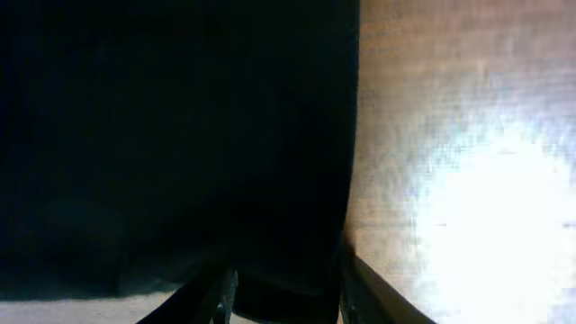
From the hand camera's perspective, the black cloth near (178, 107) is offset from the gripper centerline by 52 mm up.
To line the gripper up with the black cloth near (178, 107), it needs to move 28 mm to the left.
